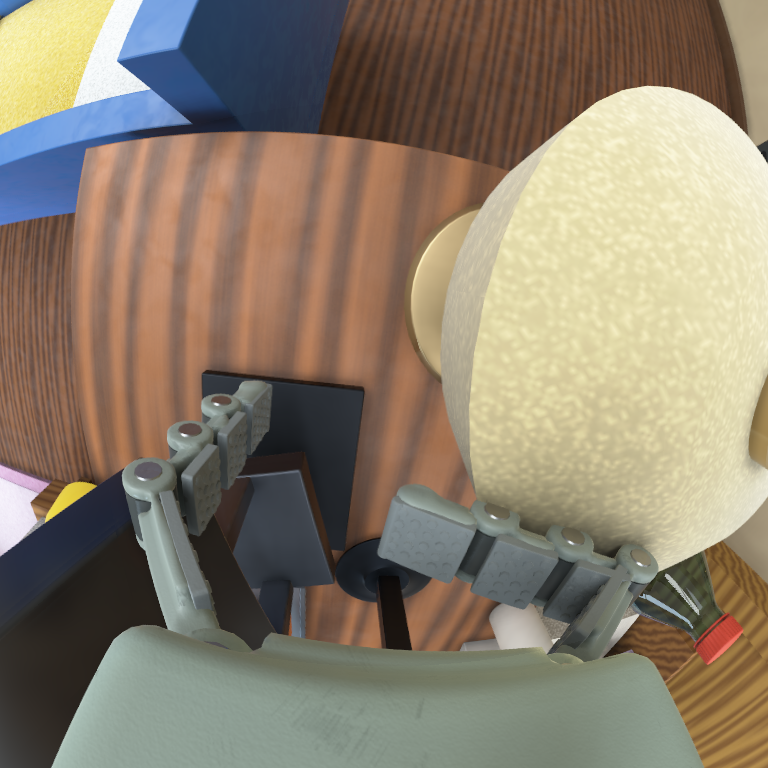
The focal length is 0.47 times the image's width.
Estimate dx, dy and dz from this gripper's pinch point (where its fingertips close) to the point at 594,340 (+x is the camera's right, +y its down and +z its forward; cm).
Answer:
(4.7, -3.2, -7.8)

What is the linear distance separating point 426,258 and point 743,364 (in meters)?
0.24

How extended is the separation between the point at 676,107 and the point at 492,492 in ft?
0.43

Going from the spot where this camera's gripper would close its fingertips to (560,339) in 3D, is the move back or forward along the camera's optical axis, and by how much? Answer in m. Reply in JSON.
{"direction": "back", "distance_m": 0.075}

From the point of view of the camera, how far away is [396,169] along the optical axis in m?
0.25

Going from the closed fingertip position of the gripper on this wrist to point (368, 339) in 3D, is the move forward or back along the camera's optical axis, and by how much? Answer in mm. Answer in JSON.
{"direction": "forward", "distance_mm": 144}

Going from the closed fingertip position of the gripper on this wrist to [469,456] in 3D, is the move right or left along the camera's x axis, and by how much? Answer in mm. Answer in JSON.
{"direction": "right", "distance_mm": 23}

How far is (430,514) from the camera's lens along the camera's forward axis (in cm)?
8.9

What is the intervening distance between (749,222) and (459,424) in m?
0.10

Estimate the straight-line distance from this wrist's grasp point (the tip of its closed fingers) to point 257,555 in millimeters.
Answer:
162

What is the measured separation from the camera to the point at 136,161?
0.22 metres

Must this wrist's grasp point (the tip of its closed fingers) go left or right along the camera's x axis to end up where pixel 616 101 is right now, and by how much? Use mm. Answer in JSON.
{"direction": "right", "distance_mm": 64}

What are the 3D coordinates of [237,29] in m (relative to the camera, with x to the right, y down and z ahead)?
(-0.119, -0.289, 0.173)

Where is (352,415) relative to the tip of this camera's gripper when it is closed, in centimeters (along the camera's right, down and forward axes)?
(-2.6, 0.4, 15.0)

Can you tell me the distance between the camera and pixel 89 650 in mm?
63

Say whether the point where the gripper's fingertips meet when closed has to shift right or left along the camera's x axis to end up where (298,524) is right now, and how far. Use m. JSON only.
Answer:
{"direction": "left", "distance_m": 0.057}

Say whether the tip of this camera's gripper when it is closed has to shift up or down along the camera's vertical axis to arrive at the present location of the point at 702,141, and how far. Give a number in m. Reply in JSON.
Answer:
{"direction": "up", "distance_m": 0.091}

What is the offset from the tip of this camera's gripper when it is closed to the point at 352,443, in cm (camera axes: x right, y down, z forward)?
(-2.7, 2.9, 15.9)

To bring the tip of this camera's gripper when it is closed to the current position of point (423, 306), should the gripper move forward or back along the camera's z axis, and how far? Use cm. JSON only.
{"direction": "forward", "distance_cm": 13.3}

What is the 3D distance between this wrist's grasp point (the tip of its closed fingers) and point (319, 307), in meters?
0.16
